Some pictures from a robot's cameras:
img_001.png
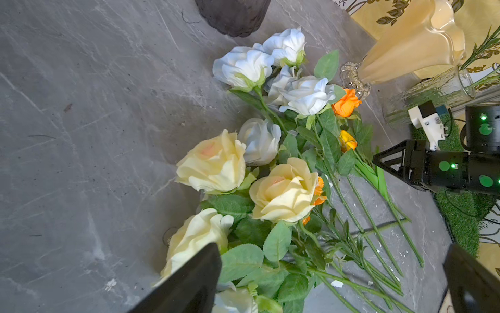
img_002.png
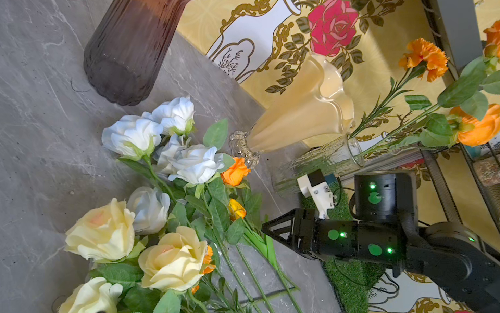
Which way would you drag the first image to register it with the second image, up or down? down
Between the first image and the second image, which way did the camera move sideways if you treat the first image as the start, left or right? right
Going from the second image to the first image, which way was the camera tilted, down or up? down
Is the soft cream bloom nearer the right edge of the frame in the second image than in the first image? no
